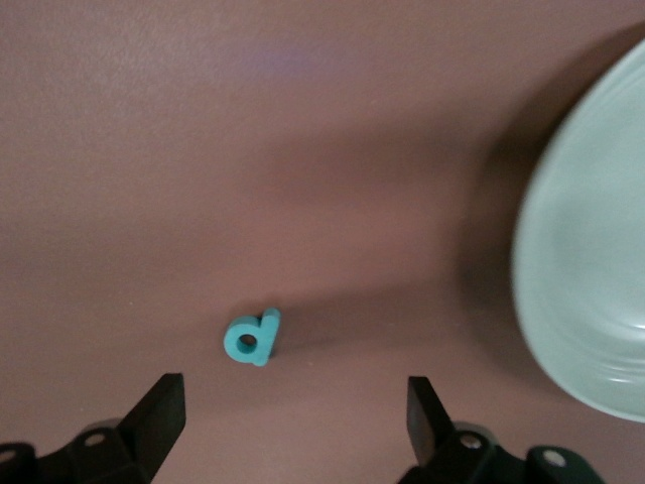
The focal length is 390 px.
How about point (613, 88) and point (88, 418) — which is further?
point (88, 418)

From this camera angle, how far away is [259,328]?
0.640 feet

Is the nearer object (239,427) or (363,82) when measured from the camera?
(363,82)

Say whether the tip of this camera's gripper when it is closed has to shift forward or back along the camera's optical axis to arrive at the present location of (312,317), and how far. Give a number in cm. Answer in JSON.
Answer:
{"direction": "forward", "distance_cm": 3.8}

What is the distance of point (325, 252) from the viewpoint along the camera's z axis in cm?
19.0

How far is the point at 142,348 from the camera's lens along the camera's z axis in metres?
0.21

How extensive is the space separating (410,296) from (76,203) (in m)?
0.17

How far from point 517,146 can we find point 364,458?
0.19 meters

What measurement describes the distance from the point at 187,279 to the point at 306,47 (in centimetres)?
12.1

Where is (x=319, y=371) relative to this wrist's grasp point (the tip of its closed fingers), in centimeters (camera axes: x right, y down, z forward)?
(0.8, 1.0, 5.0)

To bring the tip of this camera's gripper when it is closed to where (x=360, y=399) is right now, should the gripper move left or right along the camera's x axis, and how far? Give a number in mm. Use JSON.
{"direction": "right", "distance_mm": 31}

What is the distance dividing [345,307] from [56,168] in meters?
0.15

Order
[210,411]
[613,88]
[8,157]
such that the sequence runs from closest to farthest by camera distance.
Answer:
[613,88] → [8,157] → [210,411]

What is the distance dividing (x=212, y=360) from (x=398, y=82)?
16.8 centimetres

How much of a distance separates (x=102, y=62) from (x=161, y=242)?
8.1 cm

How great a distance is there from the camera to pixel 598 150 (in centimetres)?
16.8

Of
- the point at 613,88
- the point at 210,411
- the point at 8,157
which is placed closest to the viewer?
the point at 613,88

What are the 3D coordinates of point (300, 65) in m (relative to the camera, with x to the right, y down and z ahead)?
(-0.010, -0.074, 0.162)

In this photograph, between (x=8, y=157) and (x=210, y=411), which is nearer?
(x=8, y=157)

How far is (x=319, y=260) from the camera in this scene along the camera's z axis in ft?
0.63

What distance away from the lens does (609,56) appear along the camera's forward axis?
160 millimetres

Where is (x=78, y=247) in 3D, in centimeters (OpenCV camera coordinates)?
(-12.1, 0.2, 18.9)

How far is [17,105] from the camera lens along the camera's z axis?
16.7cm

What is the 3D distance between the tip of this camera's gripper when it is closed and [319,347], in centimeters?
4.6

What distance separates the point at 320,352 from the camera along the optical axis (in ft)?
0.69

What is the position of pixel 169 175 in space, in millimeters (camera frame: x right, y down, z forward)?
(-71, -31, 177)

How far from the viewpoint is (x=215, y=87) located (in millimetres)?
165
